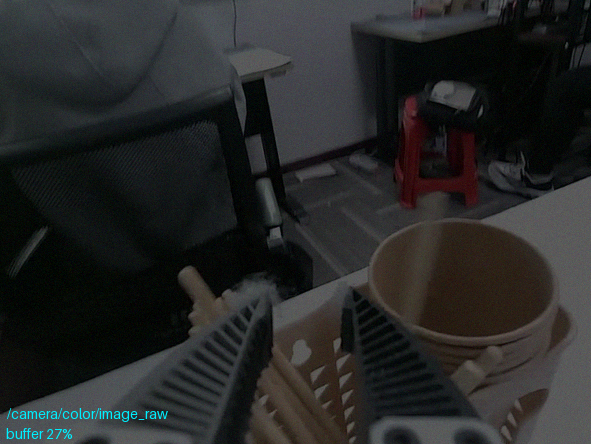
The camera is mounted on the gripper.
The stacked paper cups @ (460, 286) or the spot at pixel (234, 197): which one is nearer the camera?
stacked paper cups @ (460, 286)
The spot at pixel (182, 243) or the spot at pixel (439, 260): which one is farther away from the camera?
spot at pixel (182, 243)
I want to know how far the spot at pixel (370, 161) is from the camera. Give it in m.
2.288
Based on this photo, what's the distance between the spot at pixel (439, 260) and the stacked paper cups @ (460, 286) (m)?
0.020
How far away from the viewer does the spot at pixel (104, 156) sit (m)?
0.493
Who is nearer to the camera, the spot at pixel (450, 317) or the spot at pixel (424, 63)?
spot at pixel (450, 317)
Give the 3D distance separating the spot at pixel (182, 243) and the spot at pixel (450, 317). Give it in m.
0.512
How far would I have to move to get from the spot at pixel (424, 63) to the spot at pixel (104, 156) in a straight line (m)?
1.898
